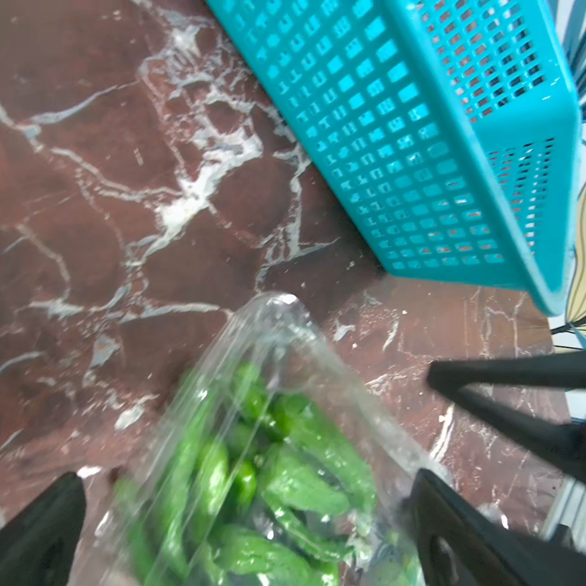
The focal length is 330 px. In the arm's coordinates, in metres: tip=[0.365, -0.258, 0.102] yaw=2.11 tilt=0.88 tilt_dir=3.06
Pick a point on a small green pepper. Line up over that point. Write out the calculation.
Small green pepper: pixel (212, 477)
Spot straight below the gripper: (148, 438)
Gap right in the picture ≈ 0.018 m
Gap up in the picture ≈ -0.012 m
Picture right, in the arm's axes = (cos(yaw), sin(yaw)) = (cos(2.11), sin(2.11)) = (-0.513, 0.858)
Picture up, in the arm's axes = (-sin(yaw), cos(yaw)) = (-0.858, -0.513)
Move = gap right · picture right + gap up · picture up = 0.018 · (-0.513, 0.858) + (-0.012) · (-0.858, -0.513) = (0.001, 0.022) m
Target = tip + move = (0.365, -0.258) + (0.001, 0.022) = (0.366, -0.236) m
Distance to move = √(0.001² + 0.022²) = 0.022 m
Lined up to begin with (within 0.02 m)? 0.022 ≥ 0.02, so no
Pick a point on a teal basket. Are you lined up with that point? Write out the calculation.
Teal basket: pixel (423, 95)
Spot straight below the gripper: (148, 438)
Gap right in the picture ≈ 0.088 m
Gap up in the picture ≈ 0.150 m
Picture right, in the arm's axes = (cos(yaw), sin(yaw)) = (cos(2.11), sin(2.11)) = (-0.513, 0.858)
Picture up, in the arm's axes = (-sin(yaw), cos(yaw)) = (-0.858, -0.513)
Move = gap right · picture right + gap up · picture up = 0.088 · (-0.513, 0.858) + 0.150 · (-0.858, -0.513) = (-0.174, -0.001) m
Target = tip + move = (0.365, -0.258) + (-0.174, -0.001) = (0.191, -0.259) m
Distance to move = √((-0.174)² + (-0.001)²) = 0.174 m
Lined up (within 0.02 m)? 0.174 ≥ 0.02, so no
